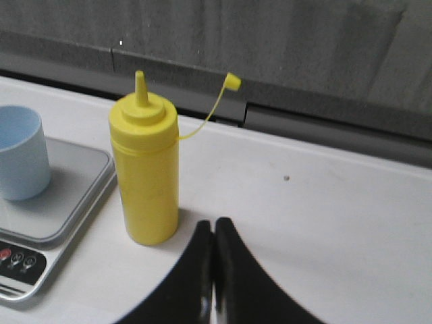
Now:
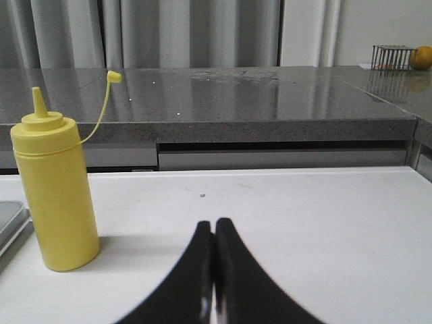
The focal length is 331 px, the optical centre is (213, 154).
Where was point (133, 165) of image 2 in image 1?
[218, 114]
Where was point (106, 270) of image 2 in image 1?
hidden
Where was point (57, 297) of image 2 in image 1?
[135, 274]
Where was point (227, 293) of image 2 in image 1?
on the gripper
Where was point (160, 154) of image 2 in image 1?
[248, 112]
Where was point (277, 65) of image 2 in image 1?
out of view
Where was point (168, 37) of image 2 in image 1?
out of view
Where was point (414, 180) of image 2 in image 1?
out of view
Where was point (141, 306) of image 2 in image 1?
on the gripper
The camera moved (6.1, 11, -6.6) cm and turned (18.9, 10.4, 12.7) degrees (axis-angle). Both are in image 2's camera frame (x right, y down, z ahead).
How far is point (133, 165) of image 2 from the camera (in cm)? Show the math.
Same point in image 1: (218, 114)
Lens distortion: small
Corrected for the turn = (218, 114) rotated by (-18.9, -10.4, -12.7) degrees = (160, 231)
Shift in y = 231 - 165 = 66 px
Pixels from centre = 231 - 154 = 77 px
Depth = (focal length * move down - pixels from centre * move ahead) / shift = (331 * 11 - 77 * (-6.6)) / 66 = (3641 - (-508.2)) / 66 = 4149.2 / 66 = 62.9 cm
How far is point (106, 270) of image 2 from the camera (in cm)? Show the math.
Same point in image 1: hidden, so can't triangulate
Depth by eye: about 37.9 cm
